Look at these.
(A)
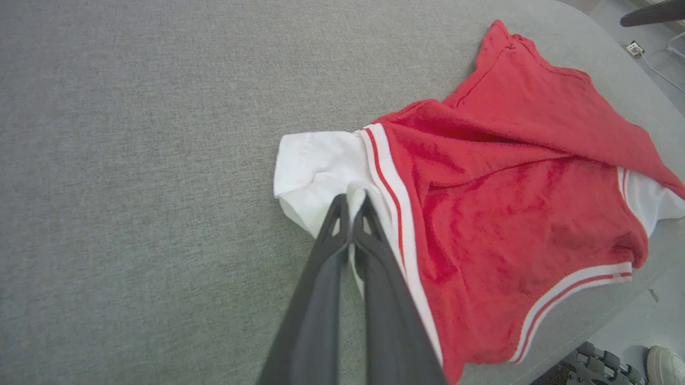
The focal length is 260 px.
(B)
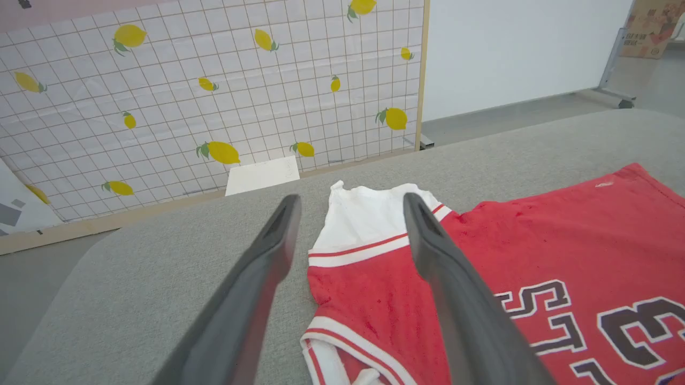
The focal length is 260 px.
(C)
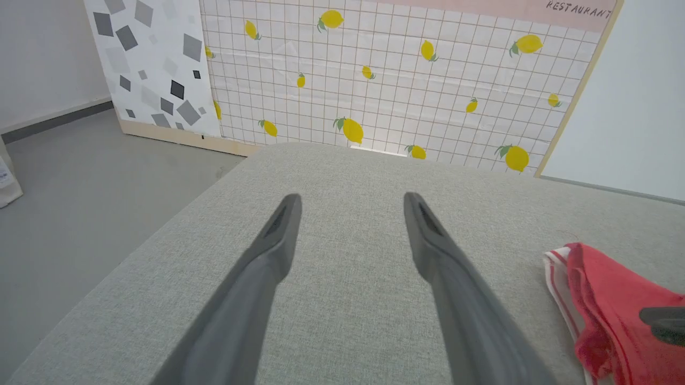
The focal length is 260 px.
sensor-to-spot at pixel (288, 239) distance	86 mm
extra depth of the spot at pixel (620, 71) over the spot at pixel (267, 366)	650 mm
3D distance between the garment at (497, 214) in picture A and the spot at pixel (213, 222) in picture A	194 mm
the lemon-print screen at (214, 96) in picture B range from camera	737 mm
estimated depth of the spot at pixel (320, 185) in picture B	381 mm
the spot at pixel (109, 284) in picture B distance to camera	281 mm
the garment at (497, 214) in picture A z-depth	193 mm
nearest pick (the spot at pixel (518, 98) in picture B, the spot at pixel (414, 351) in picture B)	the spot at pixel (414, 351) in picture B
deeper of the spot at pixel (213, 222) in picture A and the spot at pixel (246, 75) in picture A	the spot at pixel (246, 75) in picture A
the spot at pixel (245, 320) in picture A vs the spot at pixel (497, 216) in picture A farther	the spot at pixel (497, 216) in picture A
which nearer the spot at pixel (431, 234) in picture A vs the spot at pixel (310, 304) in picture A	the spot at pixel (310, 304) in picture A
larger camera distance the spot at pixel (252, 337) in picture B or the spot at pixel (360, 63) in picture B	the spot at pixel (360, 63) in picture B
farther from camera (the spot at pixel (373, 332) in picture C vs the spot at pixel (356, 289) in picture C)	the spot at pixel (356, 289) in picture C
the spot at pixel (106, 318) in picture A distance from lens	115 mm
